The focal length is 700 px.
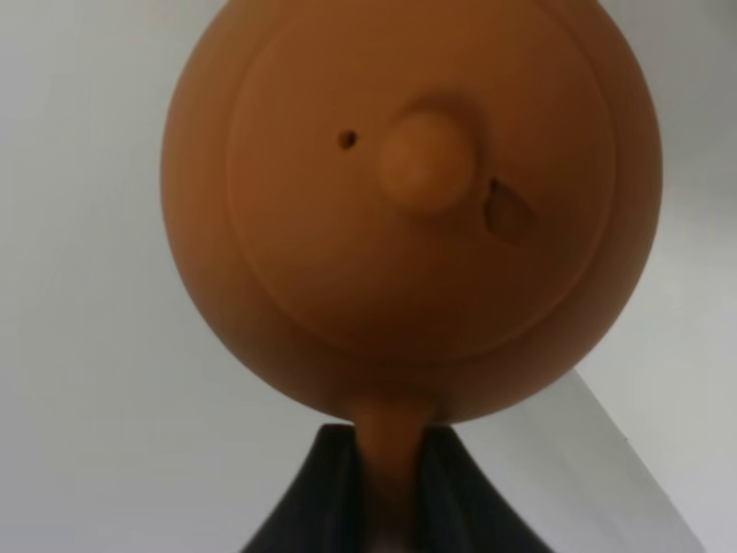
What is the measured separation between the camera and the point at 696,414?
27.4 cm

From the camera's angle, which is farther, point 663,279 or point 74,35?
point 74,35

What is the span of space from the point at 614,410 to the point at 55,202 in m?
0.26

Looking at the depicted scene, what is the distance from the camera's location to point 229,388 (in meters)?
0.35

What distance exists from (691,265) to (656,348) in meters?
0.05

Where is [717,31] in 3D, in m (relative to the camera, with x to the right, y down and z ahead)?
(0.085, -0.059, 0.171)

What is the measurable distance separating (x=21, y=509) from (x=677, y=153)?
32.7cm

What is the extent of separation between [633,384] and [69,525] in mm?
275

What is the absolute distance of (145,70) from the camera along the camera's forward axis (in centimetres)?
29.7

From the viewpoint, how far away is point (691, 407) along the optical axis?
27.3cm

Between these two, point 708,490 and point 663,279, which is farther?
point 708,490

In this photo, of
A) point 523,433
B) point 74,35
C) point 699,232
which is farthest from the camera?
point 523,433

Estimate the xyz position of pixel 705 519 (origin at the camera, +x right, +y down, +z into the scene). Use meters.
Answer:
(0.151, 0.109, 0.316)

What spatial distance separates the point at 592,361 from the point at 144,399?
0.688 ft

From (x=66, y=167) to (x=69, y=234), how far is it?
1.16 inches

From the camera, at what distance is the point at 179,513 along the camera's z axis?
0.36m

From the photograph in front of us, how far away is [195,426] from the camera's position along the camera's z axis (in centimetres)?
35.4

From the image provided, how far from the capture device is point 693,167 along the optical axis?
200 mm

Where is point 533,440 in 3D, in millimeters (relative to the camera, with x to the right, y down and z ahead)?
(81, 82, 345)

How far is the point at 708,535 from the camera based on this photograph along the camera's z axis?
32.3 cm

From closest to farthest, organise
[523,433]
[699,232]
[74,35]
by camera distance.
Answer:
[699,232], [74,35], [523,433]

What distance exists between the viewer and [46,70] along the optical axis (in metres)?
0.29
